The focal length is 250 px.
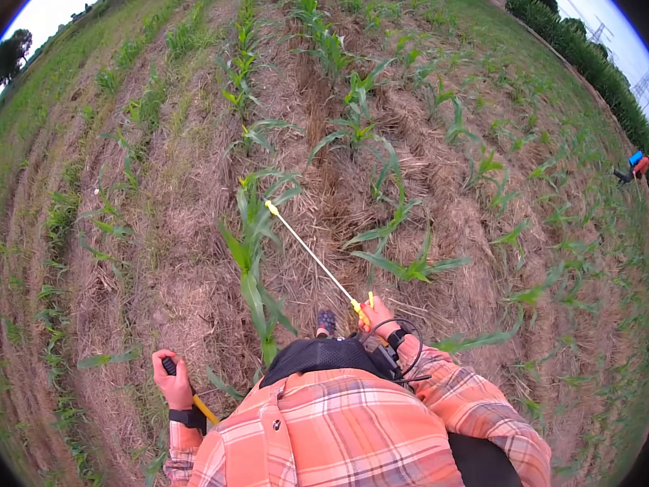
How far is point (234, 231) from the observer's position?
4.025 feet

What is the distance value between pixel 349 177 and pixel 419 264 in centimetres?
67.2

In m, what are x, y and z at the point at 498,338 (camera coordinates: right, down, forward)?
(0.821, 0.442, 0.900)

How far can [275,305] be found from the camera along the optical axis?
0.933 meters

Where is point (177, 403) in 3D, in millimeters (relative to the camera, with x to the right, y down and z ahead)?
(-255, 277, 312)

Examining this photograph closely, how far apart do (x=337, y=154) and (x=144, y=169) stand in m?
1.303

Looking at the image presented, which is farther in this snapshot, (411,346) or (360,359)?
(411,346)

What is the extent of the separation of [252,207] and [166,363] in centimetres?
86.7

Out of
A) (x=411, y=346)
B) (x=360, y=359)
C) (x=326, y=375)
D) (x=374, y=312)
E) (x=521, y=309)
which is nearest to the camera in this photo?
(x=326, y=375)

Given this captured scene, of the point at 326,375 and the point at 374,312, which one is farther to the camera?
the point at 374,312

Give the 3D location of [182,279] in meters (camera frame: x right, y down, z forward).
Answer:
(-0.712, 0.176, 1.101)

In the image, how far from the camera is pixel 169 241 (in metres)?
1.105

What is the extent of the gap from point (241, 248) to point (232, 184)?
1.877ft

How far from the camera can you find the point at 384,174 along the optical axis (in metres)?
1.298

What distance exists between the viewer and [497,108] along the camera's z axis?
6.505ft

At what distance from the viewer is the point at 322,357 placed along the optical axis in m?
0.371

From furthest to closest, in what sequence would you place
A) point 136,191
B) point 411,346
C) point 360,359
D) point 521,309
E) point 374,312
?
point 136,191 → point 521,309 → point 374,312 → point 411,346 → point 360,359

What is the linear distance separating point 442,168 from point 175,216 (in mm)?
1687

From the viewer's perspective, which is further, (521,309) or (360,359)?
(521,309)

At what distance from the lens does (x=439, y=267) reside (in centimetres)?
104.0

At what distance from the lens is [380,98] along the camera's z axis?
1.649 metres

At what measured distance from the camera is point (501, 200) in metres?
1.490

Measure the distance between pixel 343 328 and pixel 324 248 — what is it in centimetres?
43.4
